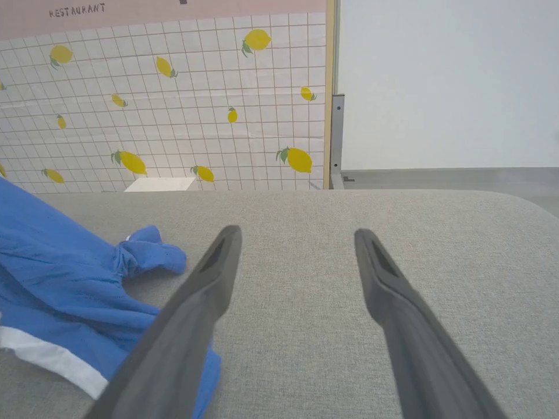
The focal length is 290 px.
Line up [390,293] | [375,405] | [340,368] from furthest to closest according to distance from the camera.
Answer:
[340,368] → [375,405] → [390,293]

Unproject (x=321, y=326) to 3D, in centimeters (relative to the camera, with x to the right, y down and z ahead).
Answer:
(3.8, 10.4, 25.4)

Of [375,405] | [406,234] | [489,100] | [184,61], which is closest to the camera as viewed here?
[375,405]

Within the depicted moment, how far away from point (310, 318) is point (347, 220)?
164mm

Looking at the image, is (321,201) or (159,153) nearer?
(321,201)

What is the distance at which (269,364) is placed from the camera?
0.759ft

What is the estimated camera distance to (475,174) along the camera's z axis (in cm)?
113.9

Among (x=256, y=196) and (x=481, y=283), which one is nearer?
(x=481, y=283)

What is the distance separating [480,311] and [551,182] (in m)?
1.22

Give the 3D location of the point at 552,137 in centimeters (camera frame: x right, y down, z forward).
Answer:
(101.3, -26.7, 100.5)

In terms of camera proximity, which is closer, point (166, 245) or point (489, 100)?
point (166, 245)

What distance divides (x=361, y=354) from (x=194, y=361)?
0.20 metres

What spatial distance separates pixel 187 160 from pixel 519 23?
3.754 feet

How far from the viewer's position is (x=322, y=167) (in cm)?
96.4

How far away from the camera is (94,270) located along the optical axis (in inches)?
9.52

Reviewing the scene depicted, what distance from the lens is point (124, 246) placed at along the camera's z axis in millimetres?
285

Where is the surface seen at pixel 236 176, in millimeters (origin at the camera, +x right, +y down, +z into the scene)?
(-147, -117, 1015)

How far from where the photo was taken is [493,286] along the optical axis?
0.920 ft

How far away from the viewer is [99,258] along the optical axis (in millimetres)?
263

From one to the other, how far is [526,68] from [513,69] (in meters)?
0.04

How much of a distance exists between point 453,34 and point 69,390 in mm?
1190

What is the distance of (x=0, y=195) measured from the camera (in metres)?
0.25

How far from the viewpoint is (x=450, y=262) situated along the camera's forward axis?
31.1 cm
